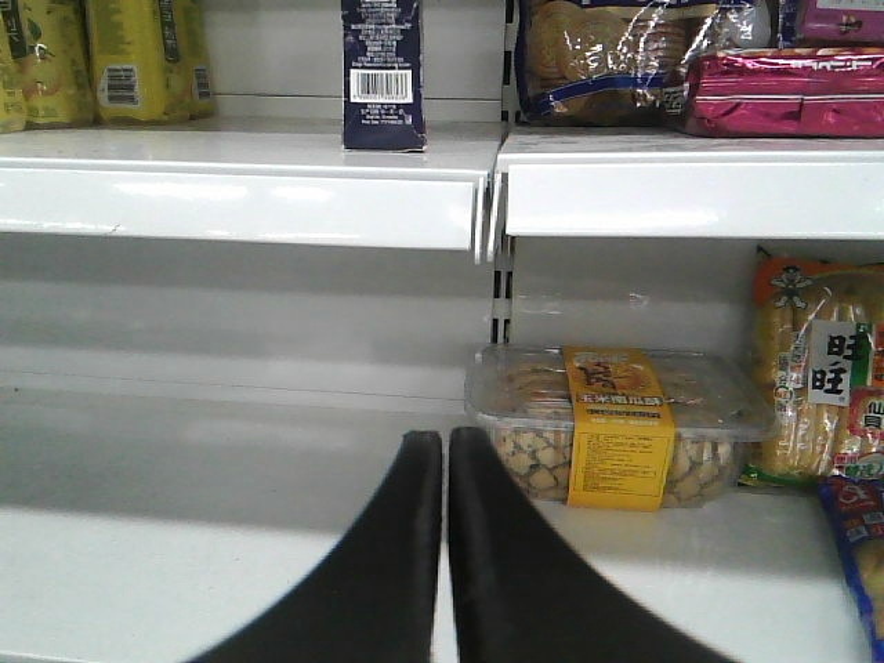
Measured along its longest side, the yellow label is about 14.3 cm.
To fit around the yellow label, the fingers should spread 7.4 cm.
The yellow label appears at a camera distance of 51.4 cm.
